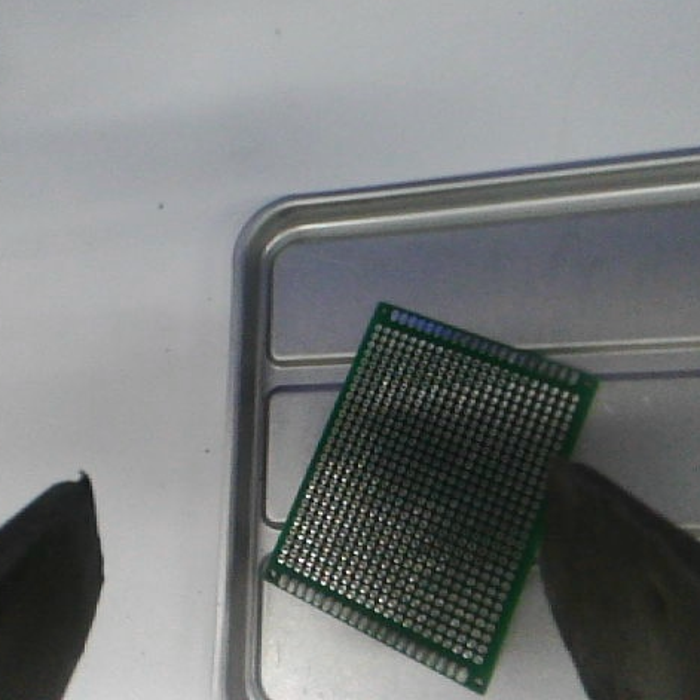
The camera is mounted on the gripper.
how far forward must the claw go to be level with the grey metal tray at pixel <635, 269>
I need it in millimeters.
roughly 87 mm

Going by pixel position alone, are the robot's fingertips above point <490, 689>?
yes

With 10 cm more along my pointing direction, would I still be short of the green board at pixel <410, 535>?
no

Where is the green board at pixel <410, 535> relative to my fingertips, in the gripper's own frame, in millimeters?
23 mm right / 45 mm down / 59 mm forward

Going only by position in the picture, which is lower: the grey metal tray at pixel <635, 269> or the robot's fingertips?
the robot's fingertips

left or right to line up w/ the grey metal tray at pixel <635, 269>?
right

